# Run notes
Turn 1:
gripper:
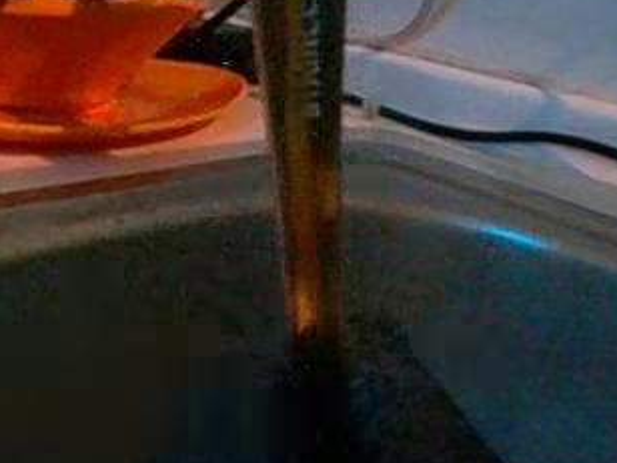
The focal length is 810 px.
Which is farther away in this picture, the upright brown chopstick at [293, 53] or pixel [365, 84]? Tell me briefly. Pixel [365, 84], it's more distant.
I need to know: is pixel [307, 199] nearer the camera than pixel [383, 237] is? yep
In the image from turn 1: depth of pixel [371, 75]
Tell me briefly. Looks like 19.2 inches.
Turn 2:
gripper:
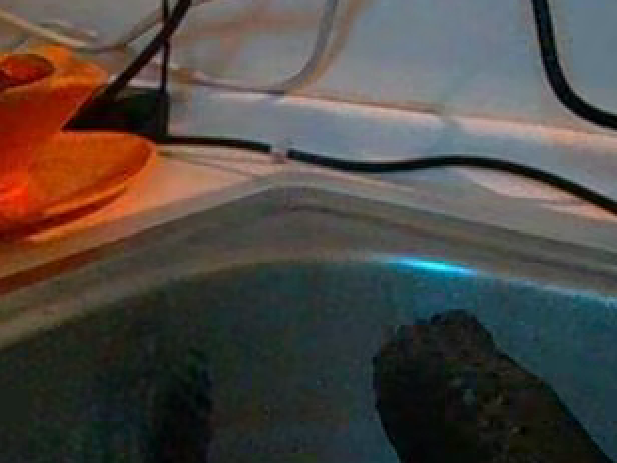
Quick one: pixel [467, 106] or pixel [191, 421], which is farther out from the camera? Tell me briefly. That's pixel [467, 106].
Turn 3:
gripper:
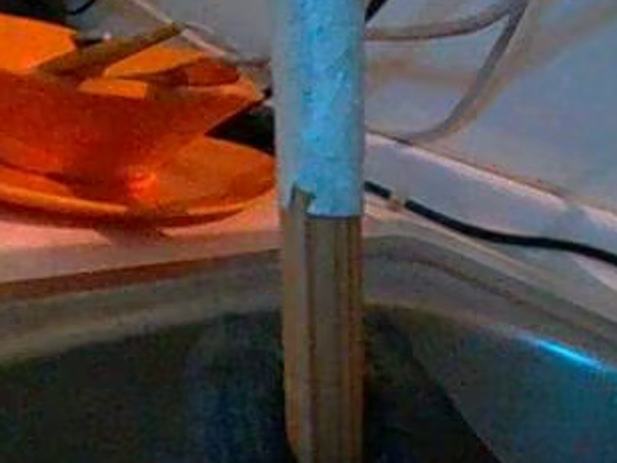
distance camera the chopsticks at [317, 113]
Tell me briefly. Somewhere near 2.7 inches.
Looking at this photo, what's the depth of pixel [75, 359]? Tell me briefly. 10.2 inches, roughly.
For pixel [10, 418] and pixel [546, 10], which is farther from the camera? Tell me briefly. It's pixel [546, 10].
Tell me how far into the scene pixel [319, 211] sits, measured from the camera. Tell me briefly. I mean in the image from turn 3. Roughly 2.6 inches from the viewpoint.
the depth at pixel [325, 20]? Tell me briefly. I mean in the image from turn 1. Pixel [325, 20] sits about 3.0 inches away.
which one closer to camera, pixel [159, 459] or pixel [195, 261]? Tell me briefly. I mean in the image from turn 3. Pixel [159, 459] is nearer.
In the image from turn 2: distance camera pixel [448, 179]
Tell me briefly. I'd estimate 17.1 inches.
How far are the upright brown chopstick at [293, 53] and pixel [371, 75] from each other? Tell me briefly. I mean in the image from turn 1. Somewhere around 16.6 inches.
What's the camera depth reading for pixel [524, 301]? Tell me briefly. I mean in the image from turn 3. About 15.1 inches from the camera.
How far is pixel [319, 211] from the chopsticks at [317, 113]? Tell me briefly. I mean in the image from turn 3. That's roughly 0.3 inches.
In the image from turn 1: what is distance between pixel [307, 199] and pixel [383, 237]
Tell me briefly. Somewhere around 10.7 inches.
